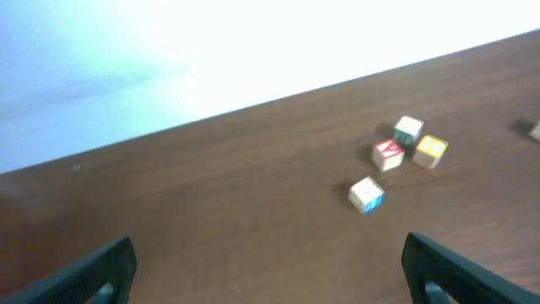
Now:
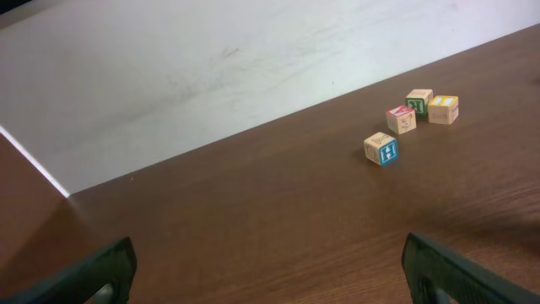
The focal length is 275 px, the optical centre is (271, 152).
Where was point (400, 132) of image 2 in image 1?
[383, 169]
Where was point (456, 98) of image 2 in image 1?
[445, 145]
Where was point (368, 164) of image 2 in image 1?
[348, 206]
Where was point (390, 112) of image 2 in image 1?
[377, 148]
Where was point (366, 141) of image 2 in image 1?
[354, 189]
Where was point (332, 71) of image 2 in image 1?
[316, 61]
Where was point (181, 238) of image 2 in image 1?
[153, 278]
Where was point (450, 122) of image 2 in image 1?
[432, 166]
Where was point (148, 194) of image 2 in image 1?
[99, 199]
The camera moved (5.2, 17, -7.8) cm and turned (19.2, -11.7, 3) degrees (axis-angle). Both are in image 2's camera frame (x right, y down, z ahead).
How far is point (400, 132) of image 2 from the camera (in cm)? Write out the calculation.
In image 1: (383, 169)
Lens distortion: small
With the camera's turn undone = (383, 169) rotated by (-19.2, 11.7, -3) degrees = (473, 267)
Shift in y = 267 - 132 = 135 px
Pixels from centre = 267 - 152 = 115 px
Depth = (focal length * move down - pixels from centre * move ahead) / shift = (275 * 17 - 115 * (-7.8)) / 135 = (4675 - (-897)) / 135 = 5572 / 135 = 41.3 cm
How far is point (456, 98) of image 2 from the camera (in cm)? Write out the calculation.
In image 1: (445, 145)
Lens distortion: small
With the camera's turn undone = (445, 145) rotated by (-19.2, 11.7, -3) degrees = (551, 234)
Shift in y = 234 - 98 = 136 px
Pixels from centre = 234 - 152 = 82 px
Depth = (focal length * move down - pixels from centre * move ahead) / shift = (275 * 17 - 82 * (-7.8)) / 136 = (4675 - (-639.6)) / 136 = 5314.6 / 136 = 39.1 cm
